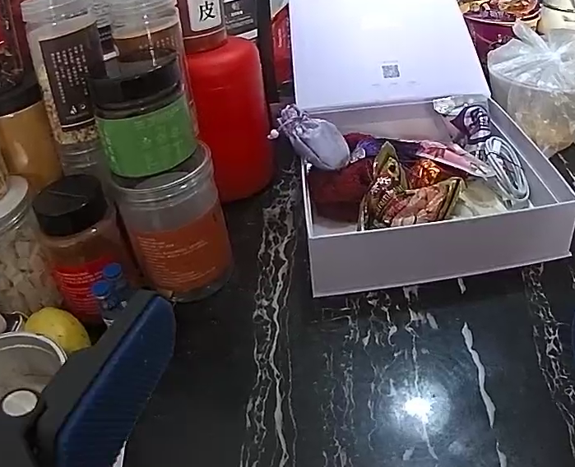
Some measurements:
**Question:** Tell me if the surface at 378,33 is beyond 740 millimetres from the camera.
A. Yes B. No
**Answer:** B

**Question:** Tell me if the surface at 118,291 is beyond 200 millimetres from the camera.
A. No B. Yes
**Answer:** B

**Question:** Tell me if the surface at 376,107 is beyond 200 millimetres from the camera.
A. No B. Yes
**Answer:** B

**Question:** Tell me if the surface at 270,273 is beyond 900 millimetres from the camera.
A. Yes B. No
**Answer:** B

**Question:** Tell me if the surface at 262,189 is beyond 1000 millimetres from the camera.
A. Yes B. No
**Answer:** B

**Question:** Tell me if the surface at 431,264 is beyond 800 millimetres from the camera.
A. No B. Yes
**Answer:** A

